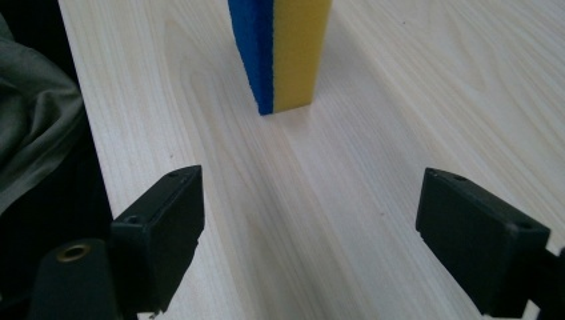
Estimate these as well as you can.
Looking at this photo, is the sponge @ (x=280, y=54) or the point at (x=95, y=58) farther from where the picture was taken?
The point at (x=95, y=58)
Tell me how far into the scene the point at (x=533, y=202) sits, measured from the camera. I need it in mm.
164 mm
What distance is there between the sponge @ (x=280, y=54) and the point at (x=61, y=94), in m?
0.270 m
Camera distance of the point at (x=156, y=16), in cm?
21.2 cm
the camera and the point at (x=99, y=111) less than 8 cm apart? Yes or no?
No
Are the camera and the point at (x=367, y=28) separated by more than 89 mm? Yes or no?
Yes
